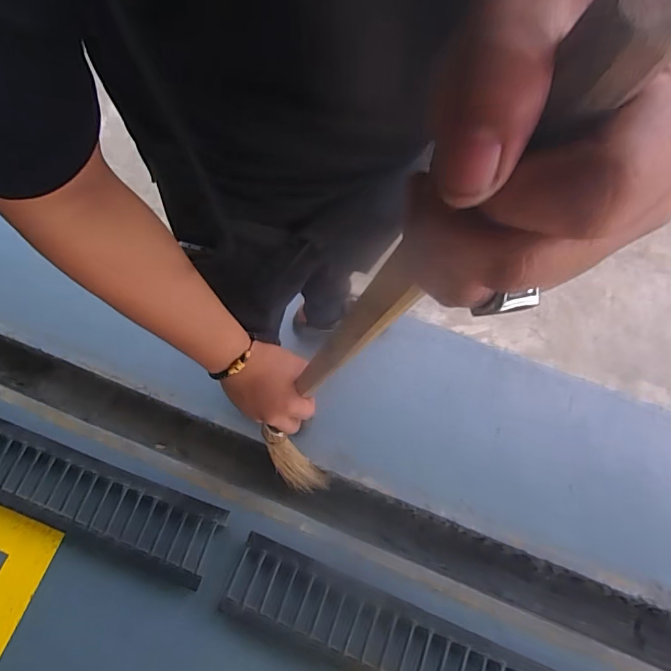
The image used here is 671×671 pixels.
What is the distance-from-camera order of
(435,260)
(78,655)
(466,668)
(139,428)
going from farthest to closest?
1. (139,428)
2. (466,668)
3. (78,655)
4. (435,260)

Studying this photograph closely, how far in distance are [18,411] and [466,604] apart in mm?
1209

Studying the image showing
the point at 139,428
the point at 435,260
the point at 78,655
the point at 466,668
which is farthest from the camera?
the point at 139,428

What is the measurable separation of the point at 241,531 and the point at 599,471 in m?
0.932

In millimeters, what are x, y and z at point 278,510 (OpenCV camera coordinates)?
(-147, 446, 1124)

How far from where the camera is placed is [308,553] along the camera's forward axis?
3.467 ft

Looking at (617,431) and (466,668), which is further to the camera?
(617,431)

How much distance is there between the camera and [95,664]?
89.1 centimetres

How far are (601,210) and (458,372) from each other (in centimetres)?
128.6

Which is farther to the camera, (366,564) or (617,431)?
(617,431)

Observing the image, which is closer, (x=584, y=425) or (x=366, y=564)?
(x=366, y=564)

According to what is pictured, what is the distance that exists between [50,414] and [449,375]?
110.2cm

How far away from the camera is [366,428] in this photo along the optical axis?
1284mm

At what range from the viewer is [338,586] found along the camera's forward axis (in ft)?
3.366

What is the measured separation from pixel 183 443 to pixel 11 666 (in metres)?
0.618

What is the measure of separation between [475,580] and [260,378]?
40.58 inches

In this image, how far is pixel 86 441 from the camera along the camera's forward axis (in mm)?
1094

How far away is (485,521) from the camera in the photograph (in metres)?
1.160

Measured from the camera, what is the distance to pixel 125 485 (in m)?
1.067

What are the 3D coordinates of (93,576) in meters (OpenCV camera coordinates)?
(-0.565, 0.564, 0.981)

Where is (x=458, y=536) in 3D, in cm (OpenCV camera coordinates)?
(32.8, 55.0, 125.3)

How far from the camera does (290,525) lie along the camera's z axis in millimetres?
1103

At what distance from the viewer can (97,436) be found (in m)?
1.127
